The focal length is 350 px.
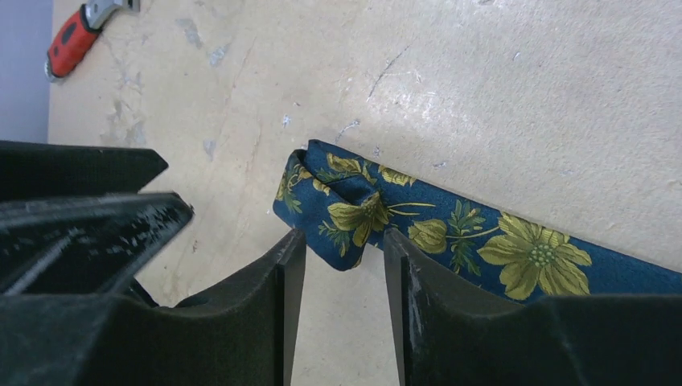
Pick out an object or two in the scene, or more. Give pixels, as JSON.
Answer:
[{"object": "dark navy tie", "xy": [450, 233]}]

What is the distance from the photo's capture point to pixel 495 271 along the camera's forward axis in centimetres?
15.2

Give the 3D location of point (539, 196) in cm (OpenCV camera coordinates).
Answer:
(8.4, -0.1, 15.3)

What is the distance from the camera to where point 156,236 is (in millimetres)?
121

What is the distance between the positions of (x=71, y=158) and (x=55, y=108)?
0.391 metres

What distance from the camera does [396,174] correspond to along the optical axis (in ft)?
0.587

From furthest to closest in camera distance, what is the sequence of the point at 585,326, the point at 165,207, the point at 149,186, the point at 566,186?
the point at 149,186, the point at 566,186, the point at 165,207, the point at 585,326

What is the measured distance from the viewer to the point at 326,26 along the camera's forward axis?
20.4 cm

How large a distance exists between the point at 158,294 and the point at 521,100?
0.356 metres

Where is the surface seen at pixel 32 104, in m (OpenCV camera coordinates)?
(-0.424, -0.127, 0.464)

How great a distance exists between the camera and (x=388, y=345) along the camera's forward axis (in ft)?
0.669

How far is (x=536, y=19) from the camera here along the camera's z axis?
0.479ft

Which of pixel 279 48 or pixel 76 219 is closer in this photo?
pixel 76 219

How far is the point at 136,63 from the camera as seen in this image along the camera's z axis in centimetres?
32.5

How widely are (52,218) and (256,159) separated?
5.99 inches

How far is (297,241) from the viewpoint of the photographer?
125mm

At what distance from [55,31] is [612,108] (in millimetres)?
570

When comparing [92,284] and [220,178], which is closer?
[92,284]
